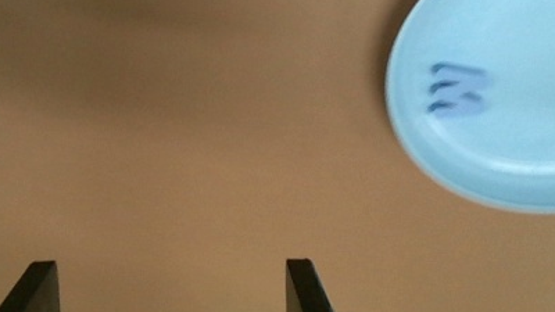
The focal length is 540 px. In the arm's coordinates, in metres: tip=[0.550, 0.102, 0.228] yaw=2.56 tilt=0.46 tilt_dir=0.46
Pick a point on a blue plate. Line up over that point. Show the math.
Blue plate: pixel (516, 76)
Going straight down, the gripper lands at: (268, 10)
Error right in the picture: about 0.159 m
Error up in the picture: about -0.031 m
Picture right, in the arm's axes = (cos(yaw), sin(yaw)) = (cos(2.56), sin(2.56)) = (-0.836, 0.549)
Picture up, in the arm's axes = (-sin(yaw), cos(yaw)) = (-0.549, -0.836)
Move = error right * picture right + error up * picture up = 0.159 * (-0.836, 0.549) + (-0.031) * (-0.549, -0.836) = (-0.116, 0.113) m
New position = tip + move = (0.550, 0.102) + (-0.116, 0.113) = (0.434, 0.215) m
Length of the move = sqrt((-0.116)^2 + 0.113^2) = 0.162 m
Lined up before the move (within 0.02 m)? 0.162 >= 0.02, so no
